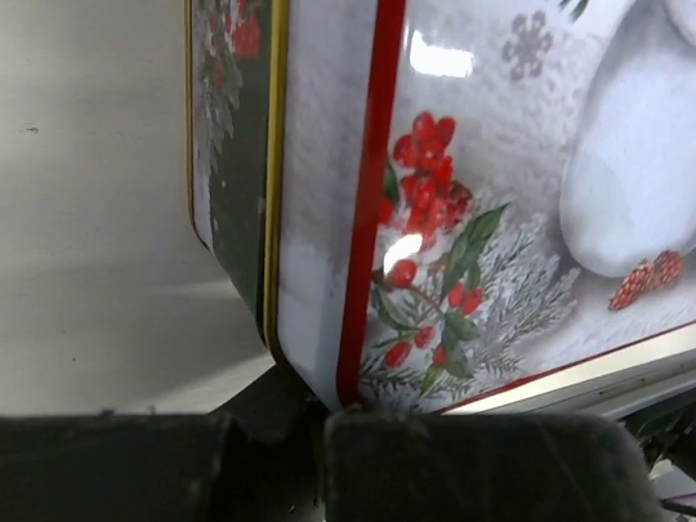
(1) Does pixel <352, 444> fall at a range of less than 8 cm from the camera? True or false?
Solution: true
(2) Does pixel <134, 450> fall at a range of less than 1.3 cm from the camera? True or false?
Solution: false
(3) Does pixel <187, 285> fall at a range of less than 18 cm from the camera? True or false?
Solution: true
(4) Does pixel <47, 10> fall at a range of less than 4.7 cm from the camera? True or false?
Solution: false
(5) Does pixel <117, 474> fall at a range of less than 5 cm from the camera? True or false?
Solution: true
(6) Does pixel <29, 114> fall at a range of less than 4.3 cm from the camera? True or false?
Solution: false
